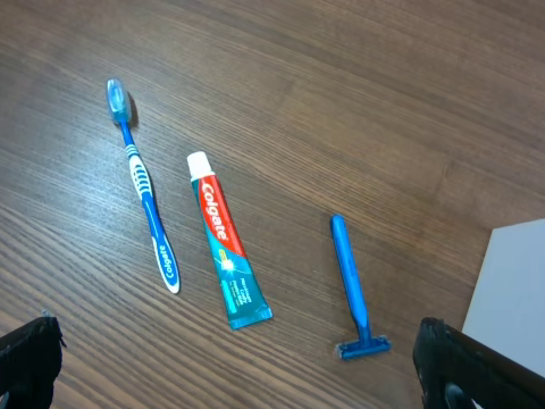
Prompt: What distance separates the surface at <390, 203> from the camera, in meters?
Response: 0.338 meters

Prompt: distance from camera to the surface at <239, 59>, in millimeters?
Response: 349 millimeters

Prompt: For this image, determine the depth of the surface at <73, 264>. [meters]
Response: 0.283 meters

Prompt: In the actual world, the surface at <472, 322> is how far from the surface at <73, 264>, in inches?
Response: 12.9 inches

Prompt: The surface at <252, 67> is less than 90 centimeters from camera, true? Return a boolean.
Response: true

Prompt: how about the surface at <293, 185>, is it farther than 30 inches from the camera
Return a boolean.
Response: false

